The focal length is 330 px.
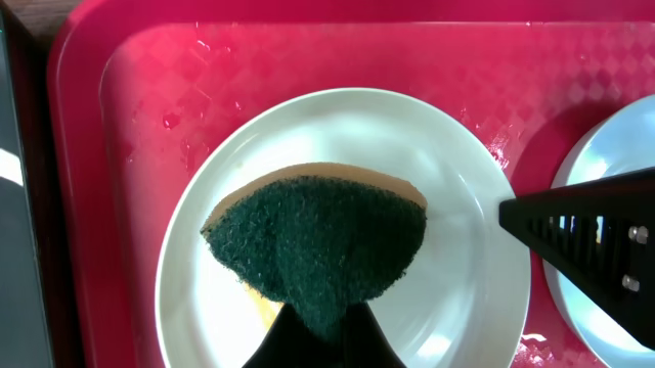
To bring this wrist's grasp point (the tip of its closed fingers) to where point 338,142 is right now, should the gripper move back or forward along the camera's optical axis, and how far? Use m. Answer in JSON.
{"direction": "forward", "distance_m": 0.078}

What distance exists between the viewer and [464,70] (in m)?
0.197

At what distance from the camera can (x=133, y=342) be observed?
5.92 inches

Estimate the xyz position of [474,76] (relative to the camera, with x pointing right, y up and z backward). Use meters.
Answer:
(0.088, 0.065, -0.198)

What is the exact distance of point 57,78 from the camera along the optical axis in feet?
0.439

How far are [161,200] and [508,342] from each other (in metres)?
0.197

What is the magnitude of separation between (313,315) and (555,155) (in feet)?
0.678

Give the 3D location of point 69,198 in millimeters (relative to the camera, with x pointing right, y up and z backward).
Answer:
(-107, -6, -135)

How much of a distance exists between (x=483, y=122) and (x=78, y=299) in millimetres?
223

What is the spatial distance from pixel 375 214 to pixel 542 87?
0.195m

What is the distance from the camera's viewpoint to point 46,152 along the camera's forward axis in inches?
5.07

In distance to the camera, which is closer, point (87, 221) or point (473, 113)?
point (87, 221)

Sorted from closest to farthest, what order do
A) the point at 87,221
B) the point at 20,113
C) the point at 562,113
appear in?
the point at 20,113, the point at 87,221, the point at 562,113

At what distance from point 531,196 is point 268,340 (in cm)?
15.2

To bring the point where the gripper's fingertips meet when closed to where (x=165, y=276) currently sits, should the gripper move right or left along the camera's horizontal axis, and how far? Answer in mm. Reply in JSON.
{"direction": "left", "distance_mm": 72}

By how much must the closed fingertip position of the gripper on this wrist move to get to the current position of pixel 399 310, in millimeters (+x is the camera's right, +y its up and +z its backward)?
(40, -36, -88)

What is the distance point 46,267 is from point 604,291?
0.217m

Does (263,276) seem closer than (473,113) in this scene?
Yes

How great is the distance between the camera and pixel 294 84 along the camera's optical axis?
0.172 metres

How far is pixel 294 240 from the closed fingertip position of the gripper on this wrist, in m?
0.028

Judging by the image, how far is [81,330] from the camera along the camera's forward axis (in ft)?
0.445

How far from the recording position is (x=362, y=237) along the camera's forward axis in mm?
79

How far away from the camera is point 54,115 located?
134 millimetres

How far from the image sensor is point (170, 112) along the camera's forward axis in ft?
0.515

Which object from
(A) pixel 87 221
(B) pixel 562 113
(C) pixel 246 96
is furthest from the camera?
(B) pixel 562 113

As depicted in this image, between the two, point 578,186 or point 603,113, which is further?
point 603,113

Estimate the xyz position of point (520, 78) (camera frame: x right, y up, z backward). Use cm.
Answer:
(12.1, 6.7, -20.7)
